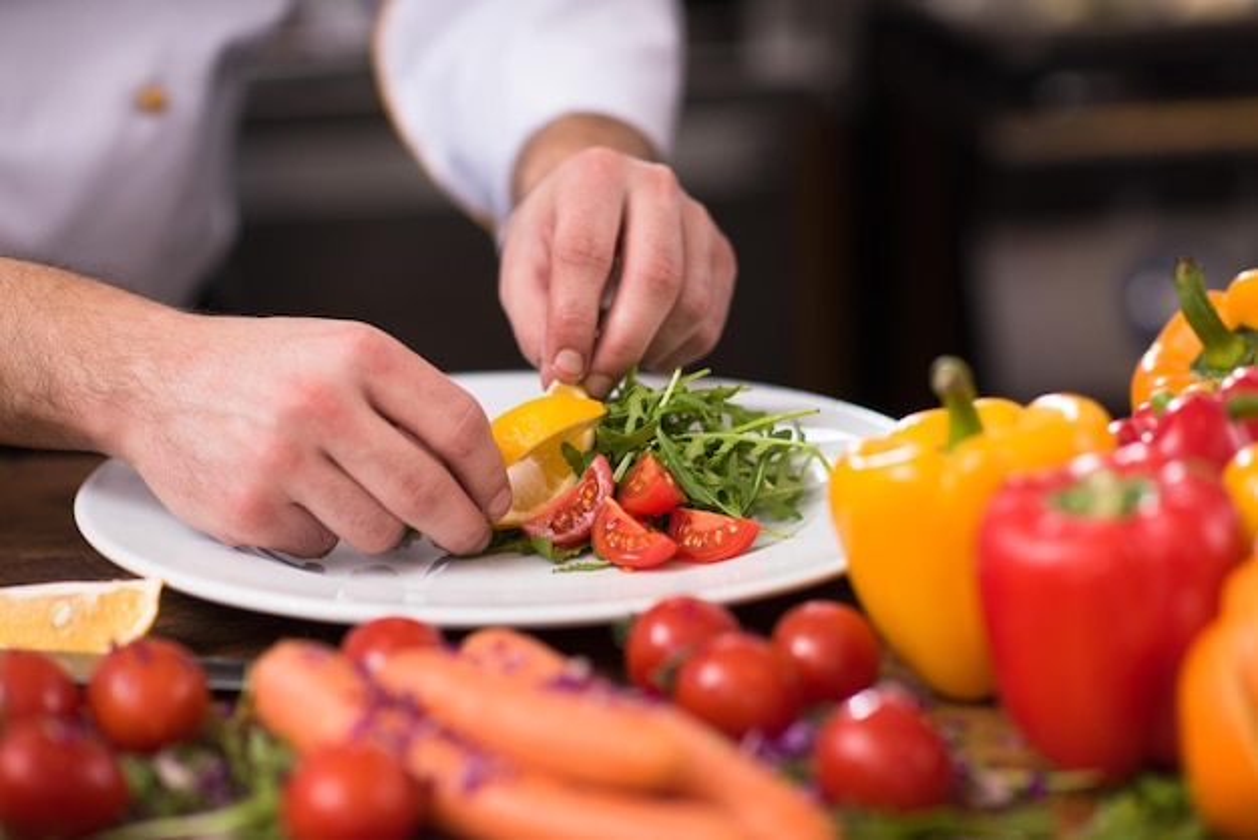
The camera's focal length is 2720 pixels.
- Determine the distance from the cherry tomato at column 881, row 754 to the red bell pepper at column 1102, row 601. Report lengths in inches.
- ~3.0 in
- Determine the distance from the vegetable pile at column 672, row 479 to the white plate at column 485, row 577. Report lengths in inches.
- ~4.2 in
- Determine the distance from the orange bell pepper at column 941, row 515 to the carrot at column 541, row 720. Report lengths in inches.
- ~6.6 in
